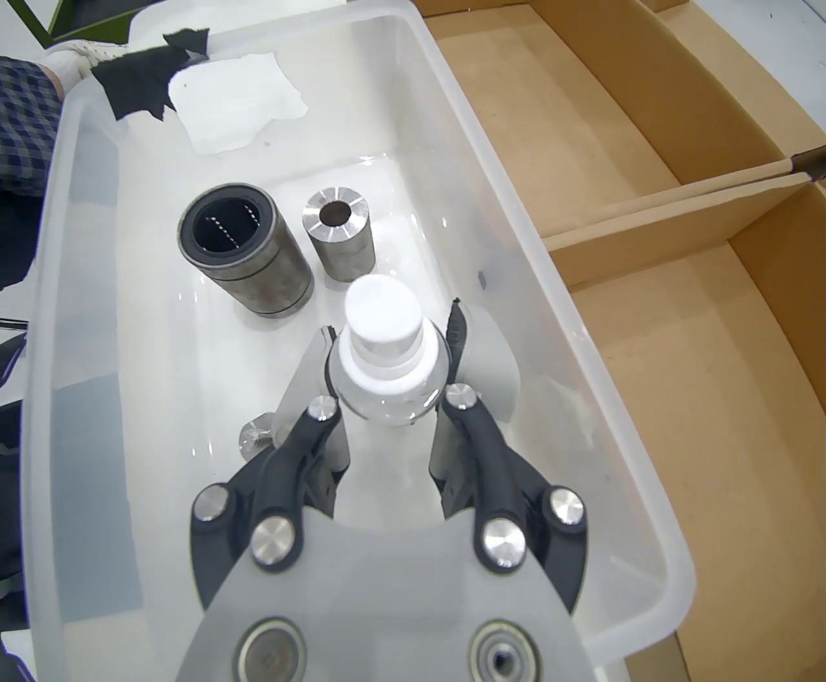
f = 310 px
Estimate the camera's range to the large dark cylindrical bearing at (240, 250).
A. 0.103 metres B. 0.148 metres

B

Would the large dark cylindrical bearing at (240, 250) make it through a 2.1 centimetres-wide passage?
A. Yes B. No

B

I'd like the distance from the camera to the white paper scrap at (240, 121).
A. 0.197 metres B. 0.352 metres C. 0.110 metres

A

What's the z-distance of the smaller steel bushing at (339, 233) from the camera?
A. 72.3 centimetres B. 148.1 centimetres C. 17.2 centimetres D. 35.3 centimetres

C

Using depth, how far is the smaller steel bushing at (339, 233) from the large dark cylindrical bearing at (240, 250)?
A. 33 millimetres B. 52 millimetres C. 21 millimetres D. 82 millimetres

B

